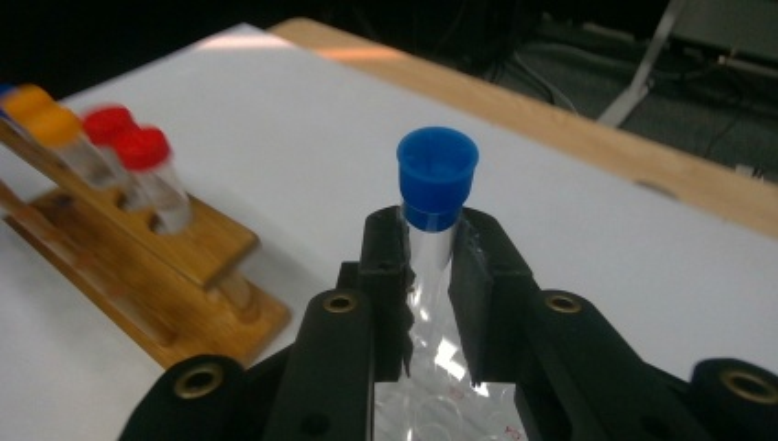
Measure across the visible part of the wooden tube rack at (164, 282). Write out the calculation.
Physical span ≈ 18.0 cm
Edge pixels: (43, 150), (262, 349)
Span in the image = √((262 − 43)² + (349 − 150)²) = 296 px
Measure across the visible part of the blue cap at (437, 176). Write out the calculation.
Physical span ≈ 2.1 cm
Edge pixels: (437, 127), (437, 230)
Span in the image = 230 − 127 = 103 px
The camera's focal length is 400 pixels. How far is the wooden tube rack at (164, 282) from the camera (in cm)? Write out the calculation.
Depth = focal length × physical span / span in the image = 400 × 18.0 / 296 = 24.3 cm
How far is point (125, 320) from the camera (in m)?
0.243
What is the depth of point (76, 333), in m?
0.254
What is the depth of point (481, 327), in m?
0.077
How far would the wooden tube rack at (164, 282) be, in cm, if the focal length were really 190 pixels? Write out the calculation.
Depth = focal length × physical span / span in the image = 190 × 18.0 / 296 = 11.6 cm
